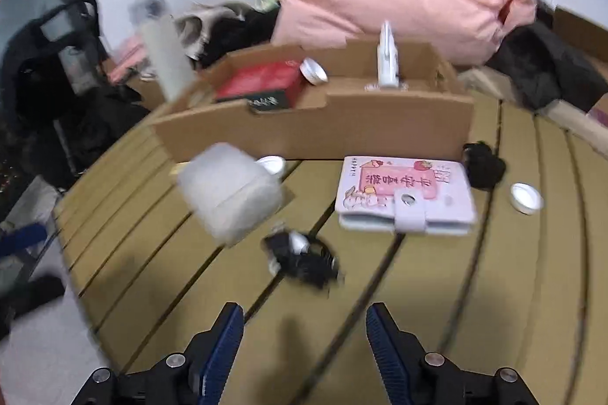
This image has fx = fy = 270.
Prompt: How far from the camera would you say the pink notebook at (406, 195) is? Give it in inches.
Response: 7.0 inches

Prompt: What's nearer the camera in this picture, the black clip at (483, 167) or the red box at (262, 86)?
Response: the black clip

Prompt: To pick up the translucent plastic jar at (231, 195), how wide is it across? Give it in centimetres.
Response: 6.3 centimetres

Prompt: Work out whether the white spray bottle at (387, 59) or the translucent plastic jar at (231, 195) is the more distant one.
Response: the white spray bottle

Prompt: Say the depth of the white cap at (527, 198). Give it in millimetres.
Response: 167 millimetres

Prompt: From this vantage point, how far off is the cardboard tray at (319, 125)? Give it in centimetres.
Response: 20.7 centimetres

